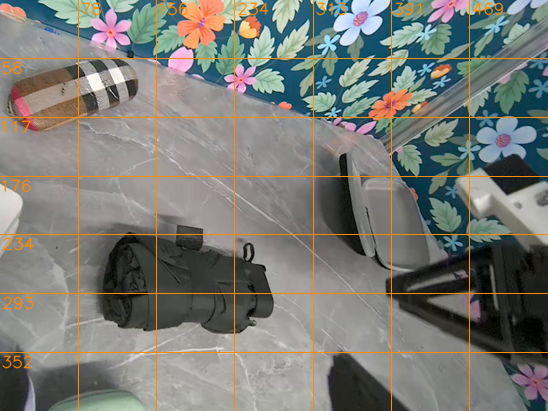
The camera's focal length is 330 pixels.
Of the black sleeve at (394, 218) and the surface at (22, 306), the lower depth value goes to the surface at (22, 306).
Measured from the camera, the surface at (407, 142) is 94.4 cm away.
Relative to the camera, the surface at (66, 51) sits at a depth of 36.4 cm.
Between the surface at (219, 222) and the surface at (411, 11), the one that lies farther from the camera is the surface at (411, 11).
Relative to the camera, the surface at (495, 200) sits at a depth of 31.0 cm.
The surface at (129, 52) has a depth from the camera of 45.8 cm.
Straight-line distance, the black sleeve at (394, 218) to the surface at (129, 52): 53.6 cm.
